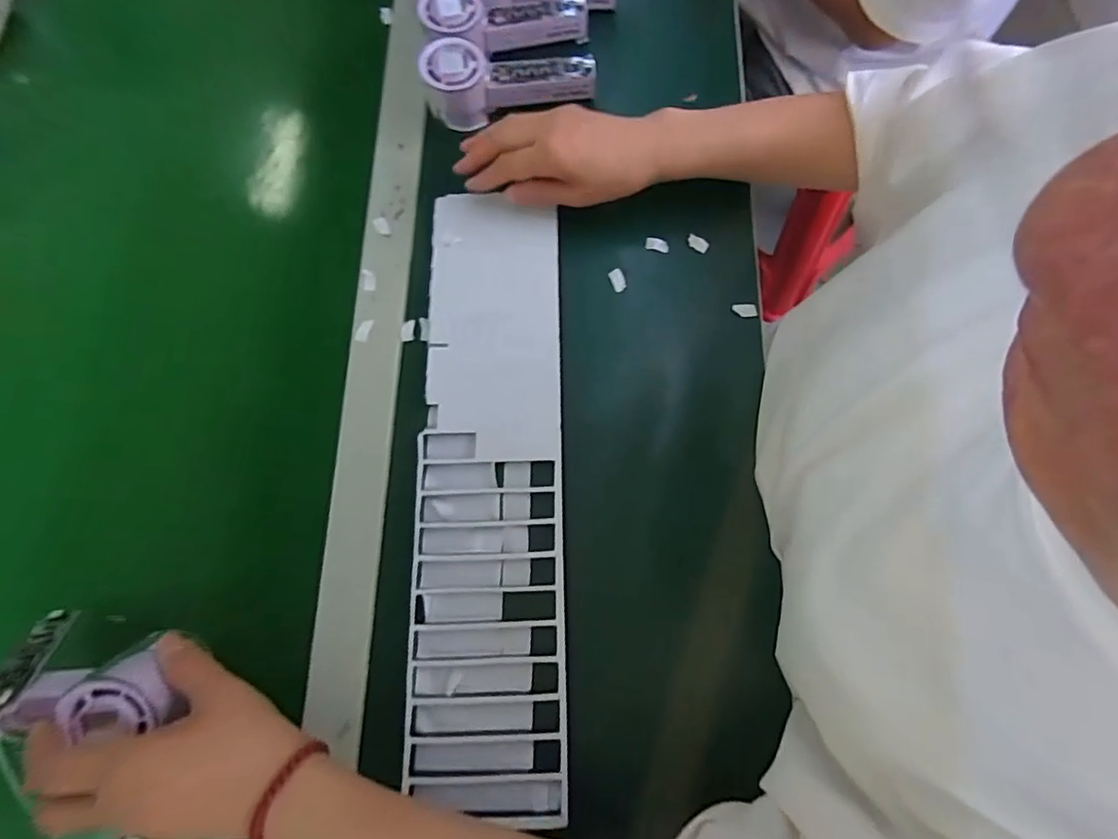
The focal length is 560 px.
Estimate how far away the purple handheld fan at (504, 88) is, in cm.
50.5
